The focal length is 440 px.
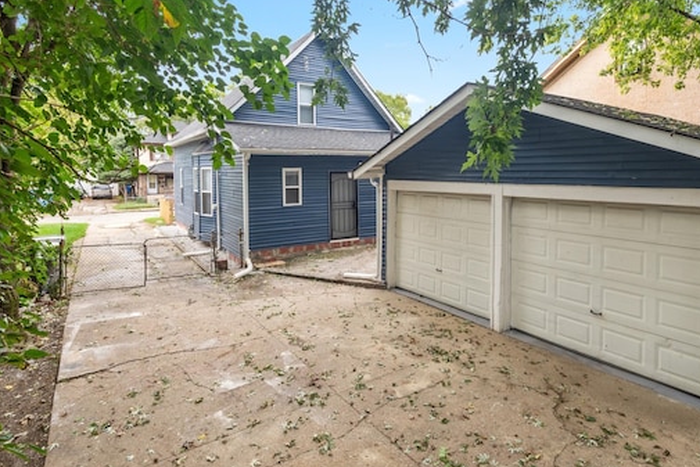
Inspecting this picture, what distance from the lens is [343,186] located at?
13762 millimetres

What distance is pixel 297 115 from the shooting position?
1443 cm

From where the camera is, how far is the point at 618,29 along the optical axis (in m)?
9.93

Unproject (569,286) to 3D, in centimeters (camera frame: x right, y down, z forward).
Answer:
(304, 73, 593)

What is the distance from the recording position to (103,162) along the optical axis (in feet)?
12.4

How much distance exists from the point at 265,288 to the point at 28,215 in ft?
19.3

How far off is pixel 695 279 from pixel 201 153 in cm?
1402

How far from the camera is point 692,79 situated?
40.7ft

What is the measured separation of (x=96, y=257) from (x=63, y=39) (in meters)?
12.6

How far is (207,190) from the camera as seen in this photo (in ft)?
50.0

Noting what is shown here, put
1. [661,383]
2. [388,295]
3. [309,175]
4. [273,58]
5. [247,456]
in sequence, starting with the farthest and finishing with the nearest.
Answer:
1. [309,175]
2. [388,295]
3. [661,383]
4. [247,456]
5. [273,58]

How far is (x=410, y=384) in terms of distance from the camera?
5.16 metres

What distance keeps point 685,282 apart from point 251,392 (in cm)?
501

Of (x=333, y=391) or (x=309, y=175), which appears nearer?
(x=333, y=391)

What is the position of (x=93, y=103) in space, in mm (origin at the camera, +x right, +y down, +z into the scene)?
(-1956, -1004, 3563)

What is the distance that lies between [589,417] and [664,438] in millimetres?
646

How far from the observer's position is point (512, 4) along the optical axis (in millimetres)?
3551

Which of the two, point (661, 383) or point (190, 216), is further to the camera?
point (190, 216)

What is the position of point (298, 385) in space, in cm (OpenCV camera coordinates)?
(-58, 176, 524)

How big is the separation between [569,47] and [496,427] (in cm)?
1031

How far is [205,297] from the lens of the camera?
9.31 m

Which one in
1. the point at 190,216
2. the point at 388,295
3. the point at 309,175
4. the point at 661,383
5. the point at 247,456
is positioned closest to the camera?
the point at 247,456
